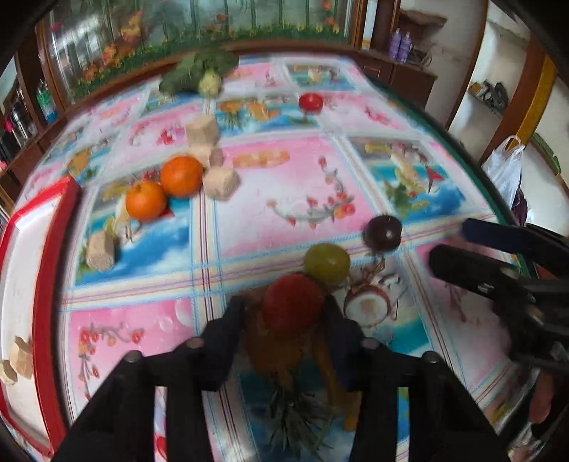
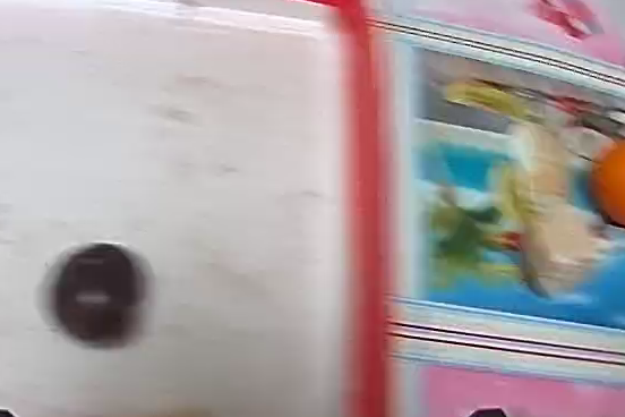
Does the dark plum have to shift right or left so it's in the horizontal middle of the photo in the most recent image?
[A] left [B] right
B
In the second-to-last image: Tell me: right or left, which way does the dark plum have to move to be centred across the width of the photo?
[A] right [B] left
B
